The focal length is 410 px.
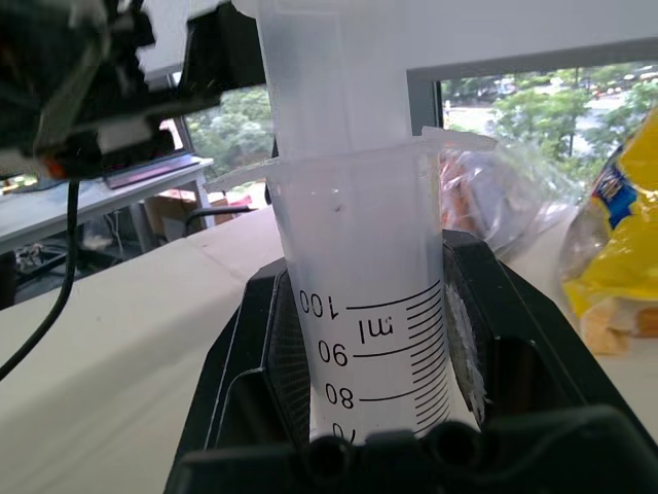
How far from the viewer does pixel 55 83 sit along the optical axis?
103 millimetres

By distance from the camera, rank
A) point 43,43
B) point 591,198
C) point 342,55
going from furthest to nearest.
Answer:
point 591,198
point 43,43
point 342,55

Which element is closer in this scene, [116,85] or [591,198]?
[116,85]

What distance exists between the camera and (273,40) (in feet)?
0.23

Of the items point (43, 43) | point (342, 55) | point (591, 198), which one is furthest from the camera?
point (591, 198)

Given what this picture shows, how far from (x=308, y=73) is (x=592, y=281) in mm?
295

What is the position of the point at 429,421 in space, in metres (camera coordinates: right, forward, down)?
(0.023, 0.087, 0.038)

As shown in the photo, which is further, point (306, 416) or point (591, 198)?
point (591, 198)

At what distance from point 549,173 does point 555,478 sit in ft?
1.33

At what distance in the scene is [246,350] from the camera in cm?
6.6

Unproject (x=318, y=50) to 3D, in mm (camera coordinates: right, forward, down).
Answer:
(-1, 70, -34)

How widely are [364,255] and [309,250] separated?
11mm

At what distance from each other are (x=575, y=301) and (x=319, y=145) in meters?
0.29

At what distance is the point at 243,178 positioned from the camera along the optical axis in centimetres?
7.6

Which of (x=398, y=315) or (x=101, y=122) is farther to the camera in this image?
(x=101, y=122)

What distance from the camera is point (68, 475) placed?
23.8cm

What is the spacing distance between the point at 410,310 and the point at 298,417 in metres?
0.03

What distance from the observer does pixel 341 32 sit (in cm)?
6.9

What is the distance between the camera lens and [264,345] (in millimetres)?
67

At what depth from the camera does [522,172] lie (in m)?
0.38

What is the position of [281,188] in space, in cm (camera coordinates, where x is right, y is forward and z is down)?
(-0.8, 7.7, -1.1)

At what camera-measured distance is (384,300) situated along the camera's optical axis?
0.249 feet

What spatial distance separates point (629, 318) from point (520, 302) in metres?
0.28
